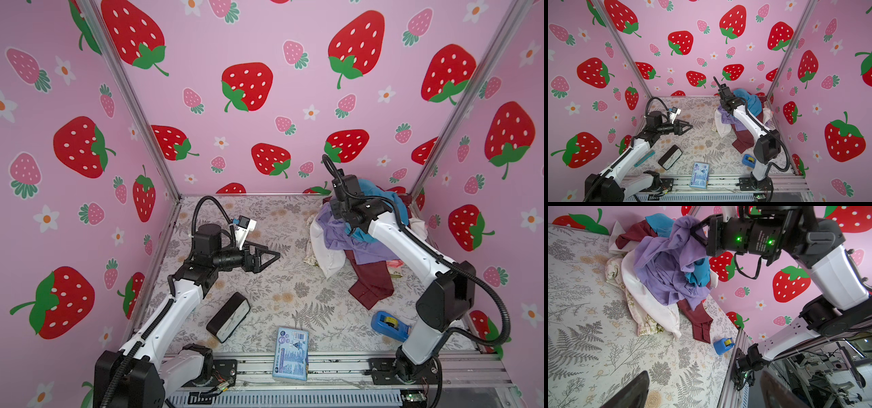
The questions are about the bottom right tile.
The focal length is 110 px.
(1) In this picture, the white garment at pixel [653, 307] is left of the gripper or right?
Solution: left
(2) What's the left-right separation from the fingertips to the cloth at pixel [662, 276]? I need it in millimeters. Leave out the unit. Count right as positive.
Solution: -129
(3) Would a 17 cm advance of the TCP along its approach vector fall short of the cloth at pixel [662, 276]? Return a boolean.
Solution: true
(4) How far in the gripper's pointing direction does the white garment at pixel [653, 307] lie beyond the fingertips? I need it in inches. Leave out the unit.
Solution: 9.2
